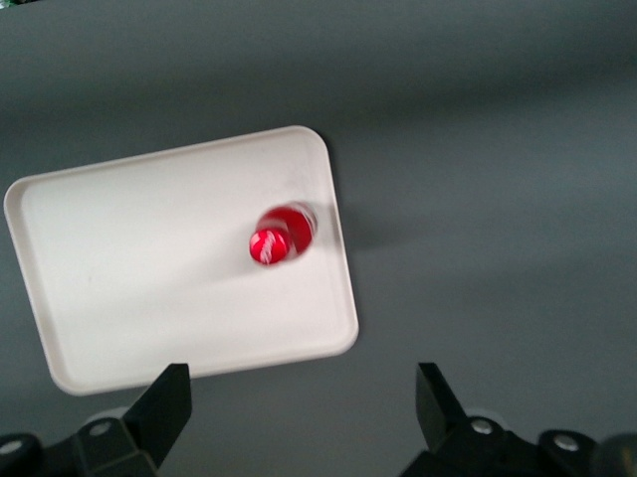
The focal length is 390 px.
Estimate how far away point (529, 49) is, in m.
0.414
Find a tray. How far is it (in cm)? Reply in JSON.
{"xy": [144, 280], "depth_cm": 44.9}
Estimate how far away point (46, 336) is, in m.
0.459
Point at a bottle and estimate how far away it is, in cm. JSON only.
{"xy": [286, 229], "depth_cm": 28.0}
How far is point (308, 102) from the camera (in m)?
0.423
